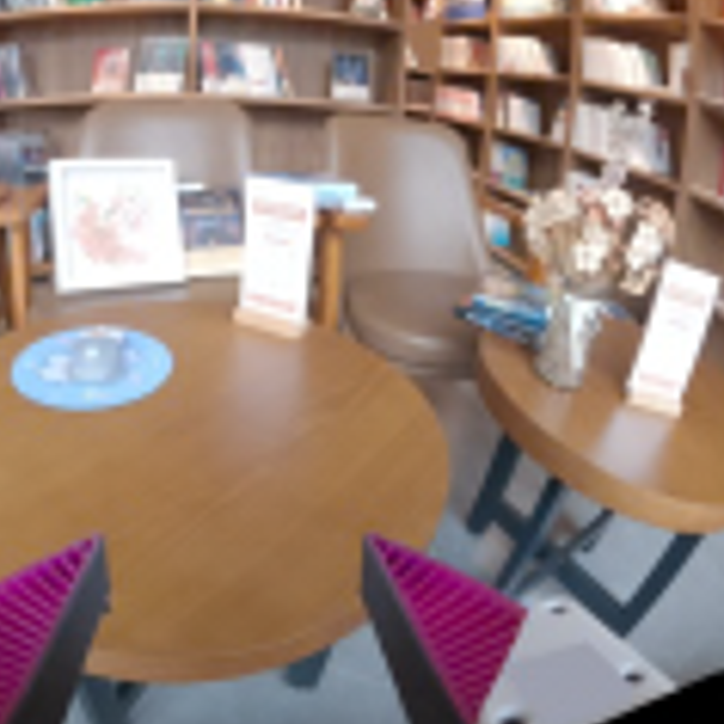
the depth at the spot at (377,438)? Answer in centimetres. Tell me briefly.
Answer:
Maybe 58.0 cm.
which one closer to camera, the spot at (543,530) or the spot at (377,401)? Tell me briefly.
Answer:
That's the spot at (377,401).
Depth to the spot at (144,340), please. Answer in centimetres. Tell me briefly.
Answer:
About 67.7 cm from the camera.
the spot at (58,358) vs the spot at (414,346), which is further away
Tell me briefly.
Answer:
The spot at (414,346), by depth.
